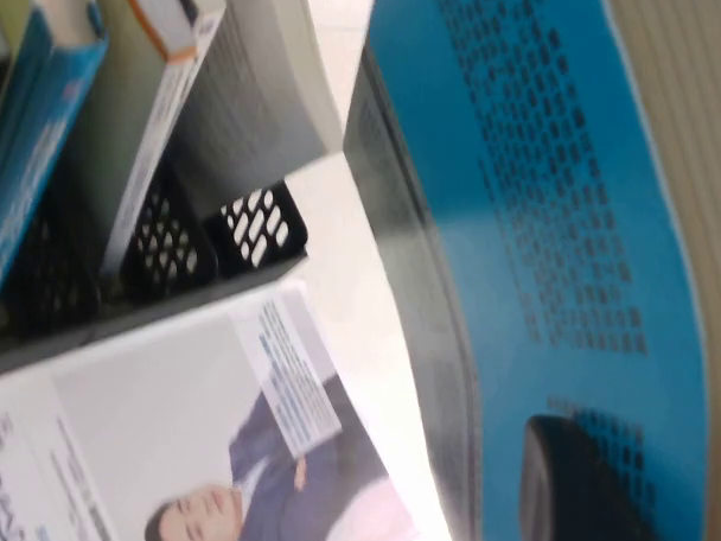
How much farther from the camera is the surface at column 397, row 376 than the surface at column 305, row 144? The depth of the surface at column 397, row 376 minus the depth of the surface at column 305, row 144 comes out to 26.9cm.
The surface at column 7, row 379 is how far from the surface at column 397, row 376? Between the surface at column 397, row 376 and the surface at column 7, row 379, the distance is 34.9cm.
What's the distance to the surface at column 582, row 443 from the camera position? The depth of the surface at column 582, row 443 is 9.8cm.
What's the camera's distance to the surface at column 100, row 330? The camera sees the surface at column 100, row 330 at a depth of 43.5cm.
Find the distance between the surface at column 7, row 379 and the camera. The distance from the camera to the surface at column 7, row 379 is 41.2cm.
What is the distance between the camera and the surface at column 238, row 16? The camera is separated from the surface at column 238, row 16 by 38.3cm.
